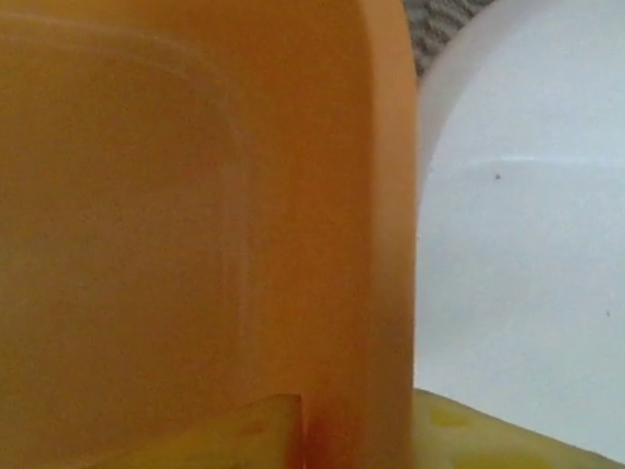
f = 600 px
**From where this photo was taken, how far away is the orange tray located at <69, 189>, in centimeters? Use a full sentence.**
The estimated depth of the orange tray located at <69, 189> from the camera is 12.7cm.

**Depth estimate for pixel <120, 390>, please. [centimeters] Use a full sentence.**
From the viewpoint of this photo, pixel <120, 390> is 12.6cm away.

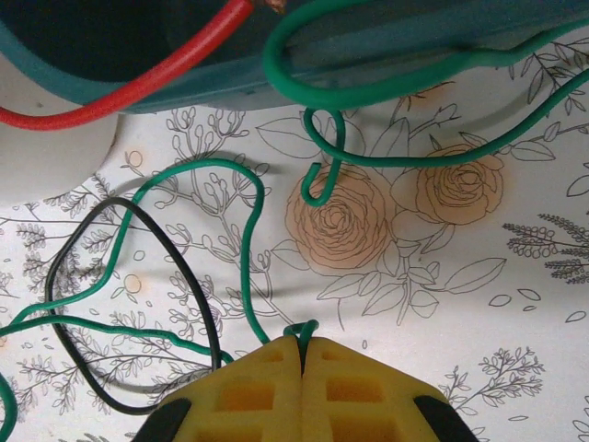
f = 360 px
**From where this photo was taken, how far away is pixel <369, 366>, in centimeters? Use a full sentence.**
The estimated depth of pixel <369, 366> from the camera is 7.5cm.

**Depth estimate for pixel <452, 394>, please. [centimeters] Use a full sentence.**
From the viewpoint of this photo, pixel <452, 394> is 12.3cm away.

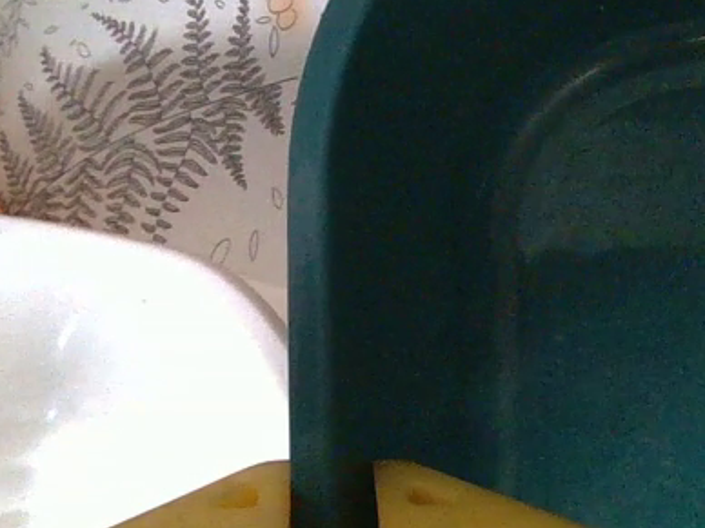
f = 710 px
**From where this photo was taken, how far away is the teal tray located at <647, 245>, in centimeters? Use a full sentence.**
The estimated depth of the teal tray located at <647, 245> from the camera is 13.7cm.

**Depth estimate for pixel <188, 113>, please. [centimeters] Use a full sentence.**
From the viewpoint of this photo, pixel <188, 113> is 21.7cm away.

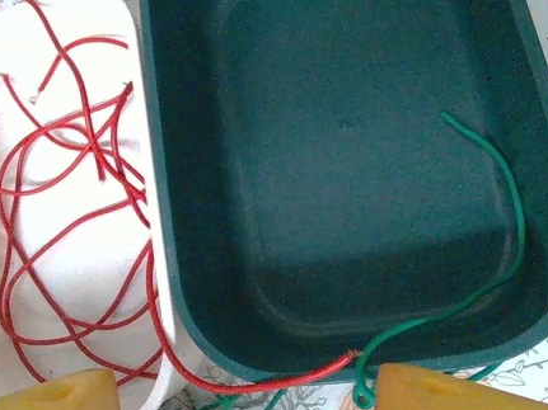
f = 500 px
**From where this photo was taken, how far away is the teal tray located at <173, 152>, in centimeters? Use a full sentence.**
The estimated depth of the teal tray located at <173, 152> from the camera is 23.9cm.

**Depth estimate for pixel <496, 136>, please. [centimeters] Use a full sentence.**
From the viewpoint of this photo, pixel <496, 136> is 24.2cm away.

